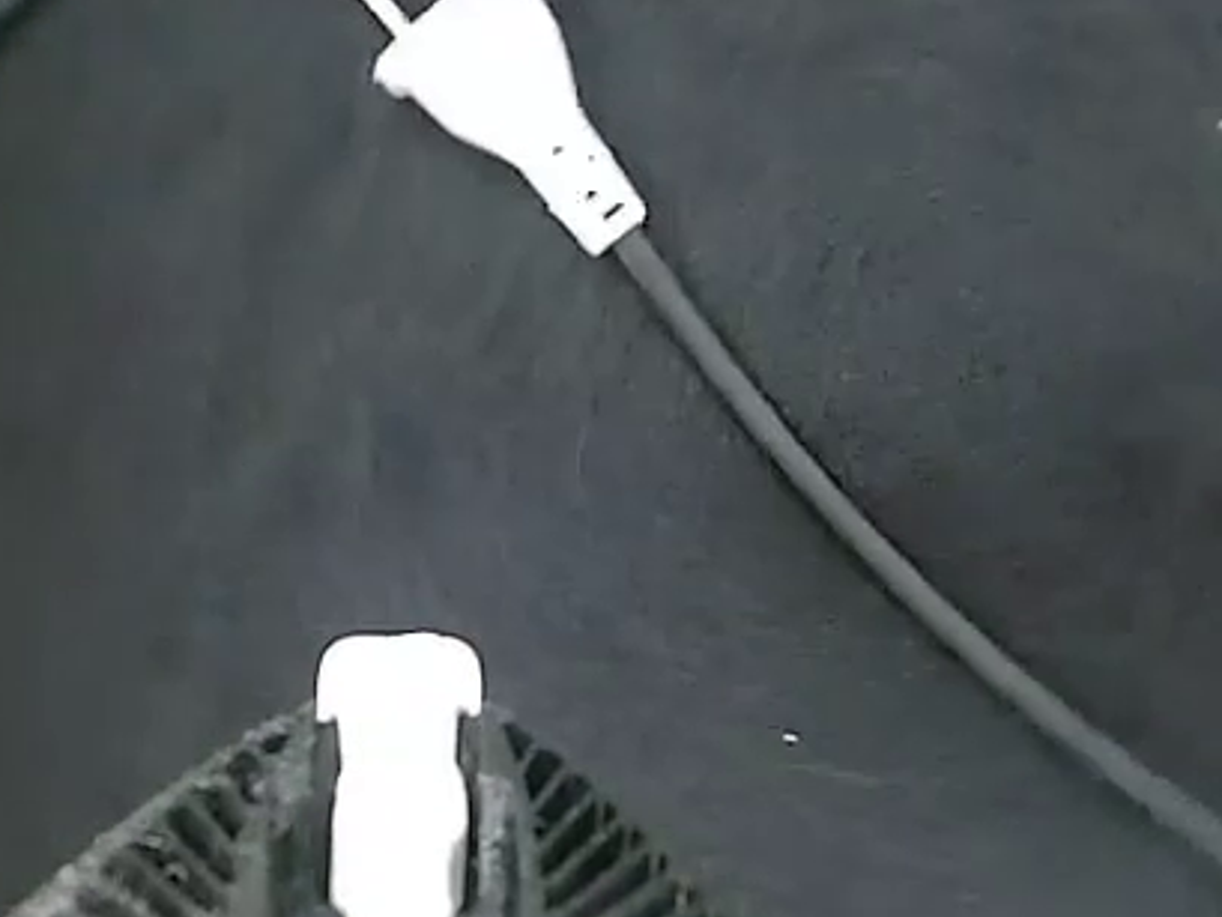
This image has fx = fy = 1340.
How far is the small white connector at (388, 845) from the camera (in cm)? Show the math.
Actual span ≈ 1.2 cm
Edges: (330, 845), (467, 845)
Span in the image = 467 - 330 = 137 px
Depth = focal length * actual span / span in the image = 1340 * 1.2 / 137 = 11.7 cm
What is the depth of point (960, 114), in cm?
19.3
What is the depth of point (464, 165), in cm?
19.7
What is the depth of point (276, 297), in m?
0.203
